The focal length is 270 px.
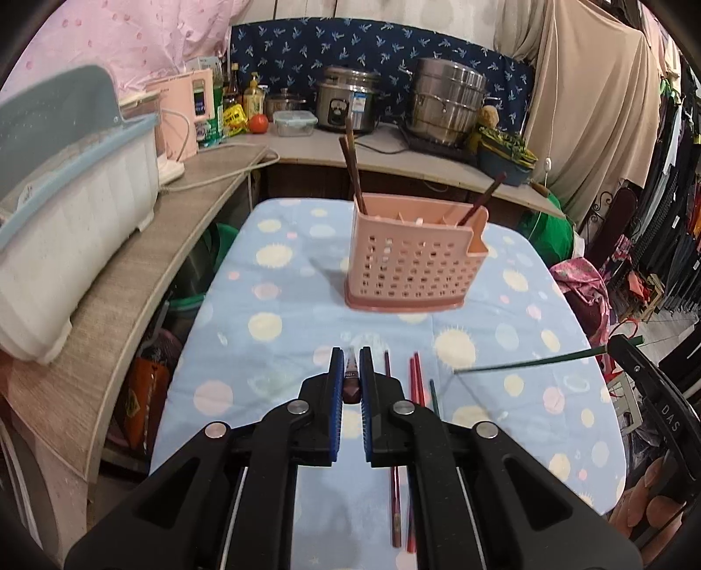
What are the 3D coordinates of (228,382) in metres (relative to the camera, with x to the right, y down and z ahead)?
(-0.142, 0.114, 0.276)

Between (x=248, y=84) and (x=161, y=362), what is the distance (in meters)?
1.069

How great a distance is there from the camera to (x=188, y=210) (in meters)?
0.400

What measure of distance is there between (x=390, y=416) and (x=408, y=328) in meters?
0.299

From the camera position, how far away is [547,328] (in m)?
0.384

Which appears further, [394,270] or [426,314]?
[426,314]

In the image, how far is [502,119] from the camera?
945 mm

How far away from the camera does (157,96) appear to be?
361mm

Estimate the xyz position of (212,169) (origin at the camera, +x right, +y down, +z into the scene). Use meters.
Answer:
(-0.321, -0.264, 0.523)

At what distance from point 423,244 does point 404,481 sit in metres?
0.265

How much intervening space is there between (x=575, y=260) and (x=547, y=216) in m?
0.265

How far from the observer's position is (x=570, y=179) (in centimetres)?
102.7

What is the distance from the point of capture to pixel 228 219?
77.0 cm

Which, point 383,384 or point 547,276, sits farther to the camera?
point 547,276

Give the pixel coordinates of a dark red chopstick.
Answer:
[352, 379]

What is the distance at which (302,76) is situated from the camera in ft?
3.142

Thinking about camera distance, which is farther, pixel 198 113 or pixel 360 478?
pixel 198 113

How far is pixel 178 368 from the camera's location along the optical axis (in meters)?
0.276
